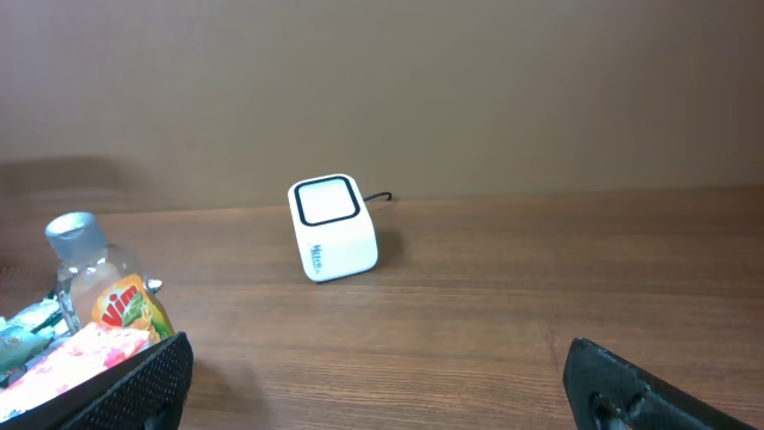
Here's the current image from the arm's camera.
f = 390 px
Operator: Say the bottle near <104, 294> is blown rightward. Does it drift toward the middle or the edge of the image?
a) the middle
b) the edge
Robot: a
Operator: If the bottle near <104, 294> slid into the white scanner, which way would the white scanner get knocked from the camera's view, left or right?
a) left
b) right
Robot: b
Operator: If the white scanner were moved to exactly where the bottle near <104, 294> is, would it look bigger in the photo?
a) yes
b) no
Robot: a
